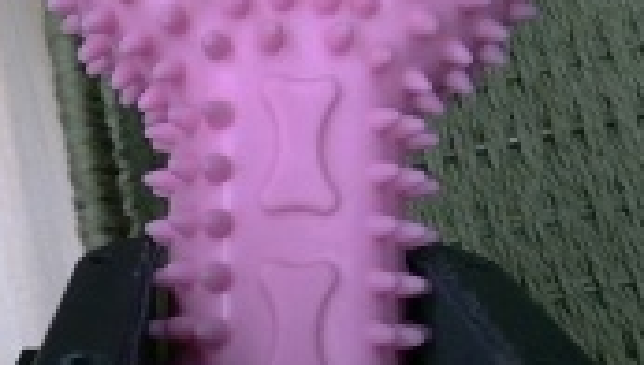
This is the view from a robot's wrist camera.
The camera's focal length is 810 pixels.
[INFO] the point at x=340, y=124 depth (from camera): 7.9 centimeters
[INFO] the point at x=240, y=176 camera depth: 7.8 centimeters
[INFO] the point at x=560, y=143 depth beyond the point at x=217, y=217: 19.9 centimeters
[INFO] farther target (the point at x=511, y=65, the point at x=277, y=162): The point at x=511, y=65
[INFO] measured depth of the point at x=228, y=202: 7.7 centimeters
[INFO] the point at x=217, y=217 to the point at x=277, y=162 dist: 0.8 centimeters
